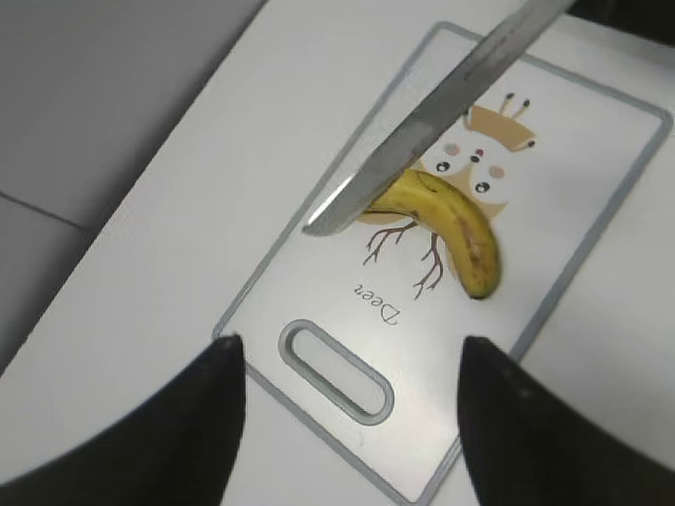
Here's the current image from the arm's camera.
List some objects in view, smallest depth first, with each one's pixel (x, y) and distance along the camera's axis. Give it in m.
1. yellow banana: [468, 237], 0.381 m
2. white cutting board: [550, 153], 0.412 m

